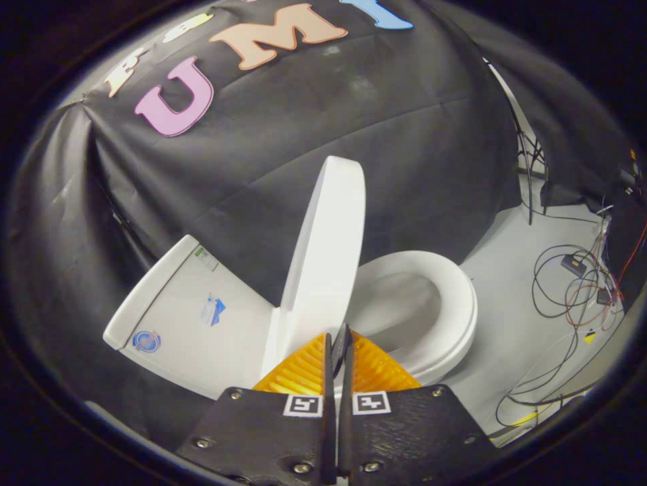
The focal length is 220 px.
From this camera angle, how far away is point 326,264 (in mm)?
129

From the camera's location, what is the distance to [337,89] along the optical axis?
1.648 feet

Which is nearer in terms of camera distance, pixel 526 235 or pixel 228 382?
pixel 228 382

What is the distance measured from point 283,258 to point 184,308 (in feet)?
1.590

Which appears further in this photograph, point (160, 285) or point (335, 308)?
point (160, 285)

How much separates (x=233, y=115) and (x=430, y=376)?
0.887 m

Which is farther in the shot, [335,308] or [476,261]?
[476,261]

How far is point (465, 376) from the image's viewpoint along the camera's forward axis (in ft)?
1.517

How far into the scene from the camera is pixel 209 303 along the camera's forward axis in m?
0.405

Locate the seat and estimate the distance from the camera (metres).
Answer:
[439, 296], 0.354 metres

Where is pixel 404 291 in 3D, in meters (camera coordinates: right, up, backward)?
(0.170, -0.116, -0.432)

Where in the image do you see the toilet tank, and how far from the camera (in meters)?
[182,310], 0.333 meters

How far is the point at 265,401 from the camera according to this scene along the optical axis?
0.195 feet

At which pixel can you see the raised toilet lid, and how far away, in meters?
[329, 250], 0.130 meters

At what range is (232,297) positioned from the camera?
1.575 feet

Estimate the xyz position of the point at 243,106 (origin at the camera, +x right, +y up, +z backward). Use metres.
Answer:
(-0.253, 0.481, -0.525)

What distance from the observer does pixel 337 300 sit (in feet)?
0.420

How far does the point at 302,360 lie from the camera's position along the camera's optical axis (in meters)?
0.100

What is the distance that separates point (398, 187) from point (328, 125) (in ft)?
1.020

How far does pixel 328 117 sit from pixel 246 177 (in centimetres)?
33.1
